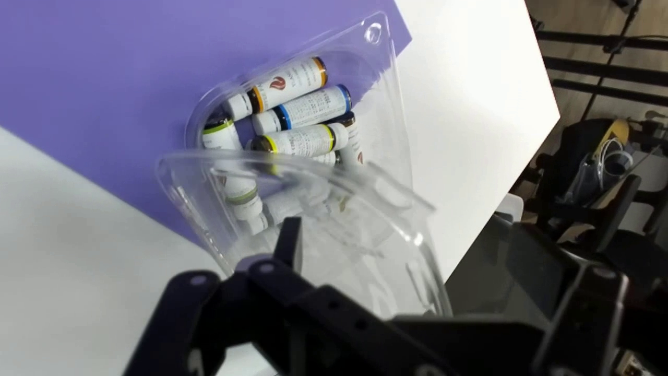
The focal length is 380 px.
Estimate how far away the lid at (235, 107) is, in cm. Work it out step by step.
Actual size ≈ 1.7 cm
Edge pixels: (227, 112), (249, 101)
Apparent size = sqrt((249 - 227)^2 + (112 - 101)^2) = 25 px
Distance from the camera = focal length * actual size / apparent size = 380 * 1.7 / 25 = 25.8 cm
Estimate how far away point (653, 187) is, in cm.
145.5
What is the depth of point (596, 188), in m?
1.460
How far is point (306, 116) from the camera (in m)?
0.289
